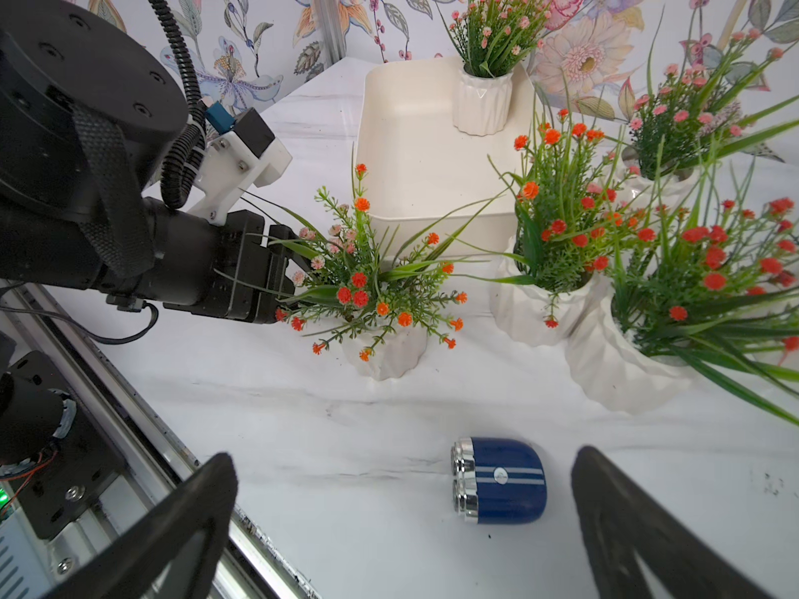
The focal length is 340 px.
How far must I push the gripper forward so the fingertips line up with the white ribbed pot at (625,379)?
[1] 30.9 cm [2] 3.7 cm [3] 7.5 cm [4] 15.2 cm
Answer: 4
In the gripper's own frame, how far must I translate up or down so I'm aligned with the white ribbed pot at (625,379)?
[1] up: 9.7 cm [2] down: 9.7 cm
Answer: 2
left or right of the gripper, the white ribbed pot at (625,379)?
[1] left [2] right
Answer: 2
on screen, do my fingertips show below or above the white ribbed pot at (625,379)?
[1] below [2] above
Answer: 1
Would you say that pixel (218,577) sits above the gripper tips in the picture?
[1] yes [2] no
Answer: 2
